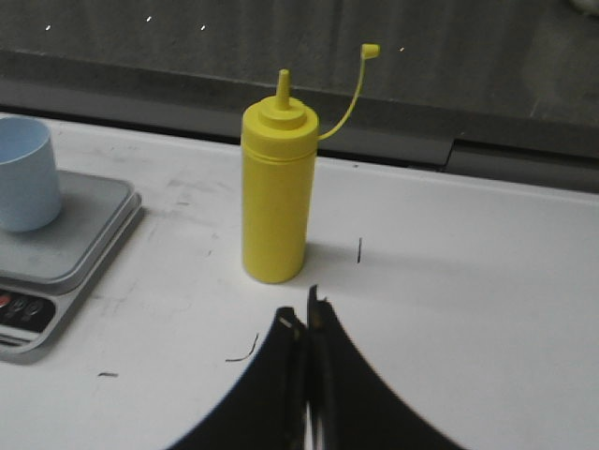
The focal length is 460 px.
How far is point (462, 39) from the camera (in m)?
0.727
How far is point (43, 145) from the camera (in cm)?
39.1
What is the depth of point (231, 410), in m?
0.071
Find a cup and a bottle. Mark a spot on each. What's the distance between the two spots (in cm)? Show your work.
Cup: at (25, 173), depth ≈ 38.5 cm
Bottle: at (274, 192), depth ≈ 36.8 cm
Offset in the image plane ≈ 20.7 cm
Depth offset = 38.5 - 36.8 = 1.7 cm
Total distance = sqrt(offset in the image plane^2 + depth offset^2) = sqrt(20.7^2 + 1.7^2) = 20.8 cm
